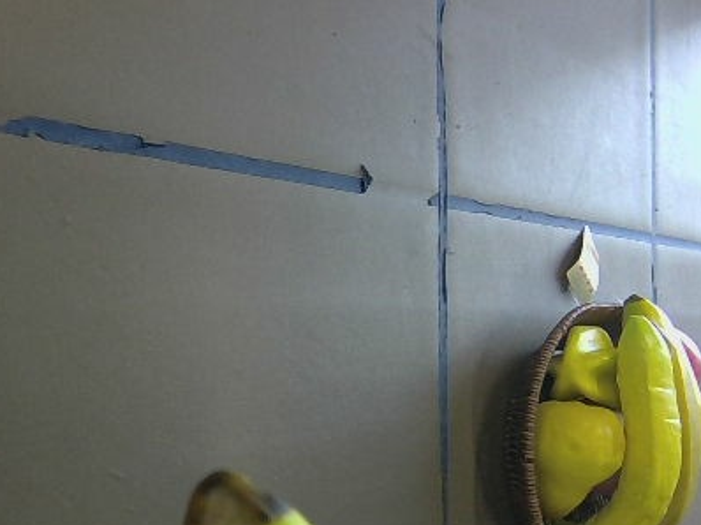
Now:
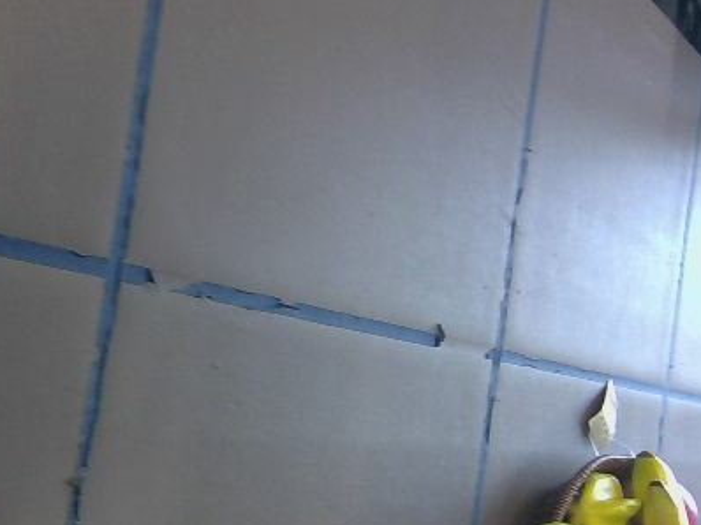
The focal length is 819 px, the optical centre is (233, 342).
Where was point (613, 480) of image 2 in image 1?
[600, 331]
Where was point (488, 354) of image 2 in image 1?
[431, 200]
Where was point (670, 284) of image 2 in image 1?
[642, 117]
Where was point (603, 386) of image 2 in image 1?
[578, 234]
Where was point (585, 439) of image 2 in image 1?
[565, 293]
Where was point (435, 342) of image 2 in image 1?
[361, 187]
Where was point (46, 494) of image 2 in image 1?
out of view
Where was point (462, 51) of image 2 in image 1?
out of view
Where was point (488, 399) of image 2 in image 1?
[439, 251]
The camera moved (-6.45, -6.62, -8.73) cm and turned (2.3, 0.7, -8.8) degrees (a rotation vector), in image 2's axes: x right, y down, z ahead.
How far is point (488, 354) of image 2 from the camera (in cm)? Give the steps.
Match in image 1: (431, 200)
Lens distortion: small
Without the rotation = (431, 200) rotated by (-2.3, -0.7, 8.8) degrees = (436, 265)
Disparity in y = 265 - 354 = -89 px
Pixels from centre = 265 - 342 = -77 px
Depth = (focal length · move down - pixels from centre · move ahead) / disparity = (819 · (-6.62) - (-77) · (-8.73)) / (-89) = (-5421.78 - 672.21) / (-89) = -6093.99 / (-89) = 68.5 cm
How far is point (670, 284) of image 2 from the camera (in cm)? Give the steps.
Match in image 1: (642, 117)
Lens distortion: small
Without the rotation = (642, 117) rotated by (-2.3, -0.7, 8.8) degrees = (653, 216)
Disparity in y = 216 - 284 = -68 px
Pixels from centre = 216 - 342 = -126 px
Depth = (focal length · move down - pixels from centre · move ahead) / disparity = (819 · (-6.62) - (-126) · (-8.73)) / (-68) = (-5421.78 - 1099.98) / (-68) = -6521.76 / (-68) = 95.9 cm
